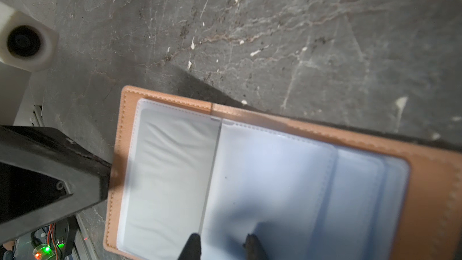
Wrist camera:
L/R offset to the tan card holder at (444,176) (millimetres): right by 72
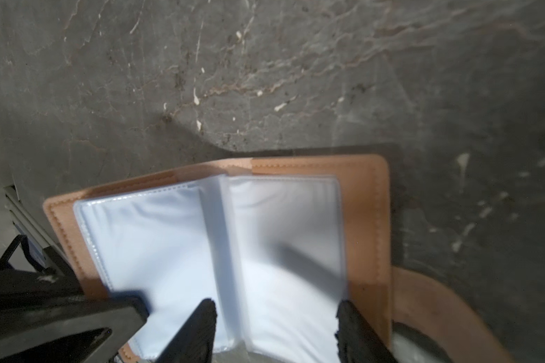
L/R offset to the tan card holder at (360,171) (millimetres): right by 32
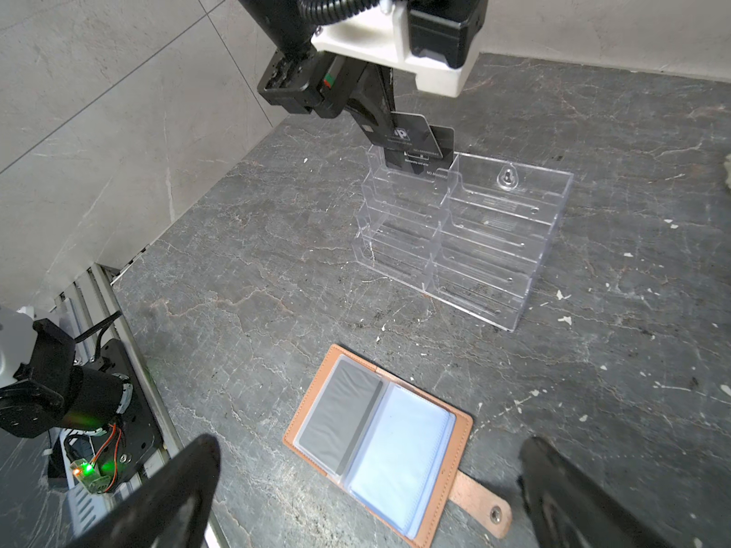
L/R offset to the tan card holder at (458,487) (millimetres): right by 73
